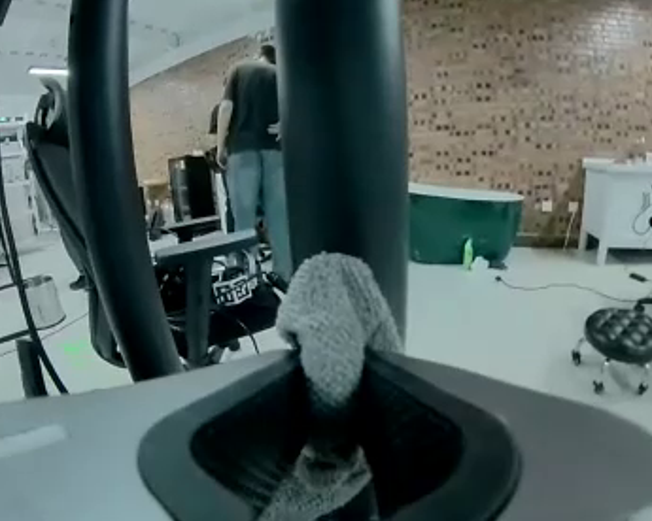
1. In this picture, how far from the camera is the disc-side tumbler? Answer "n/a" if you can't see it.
n/a
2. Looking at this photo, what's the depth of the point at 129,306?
around 0.21 meters
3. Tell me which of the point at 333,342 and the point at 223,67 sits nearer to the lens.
the point at 333,342
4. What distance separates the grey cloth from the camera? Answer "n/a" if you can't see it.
around 0.10 meters
